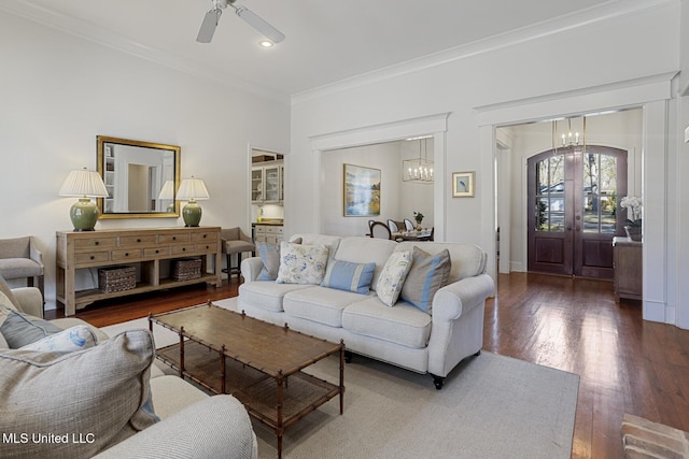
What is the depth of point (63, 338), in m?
0.883
